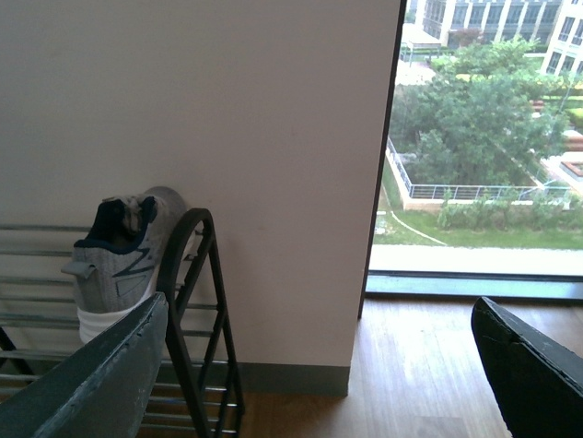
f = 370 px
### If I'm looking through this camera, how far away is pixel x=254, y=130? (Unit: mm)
Depth: 508mm.

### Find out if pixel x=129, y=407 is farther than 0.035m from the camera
Yes

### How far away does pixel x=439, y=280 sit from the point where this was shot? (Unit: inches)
About 48.4in.

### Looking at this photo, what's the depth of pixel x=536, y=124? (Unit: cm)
Maybe 91.6cm.

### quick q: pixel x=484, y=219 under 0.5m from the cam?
No

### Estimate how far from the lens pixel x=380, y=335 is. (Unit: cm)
106.4cm or so.

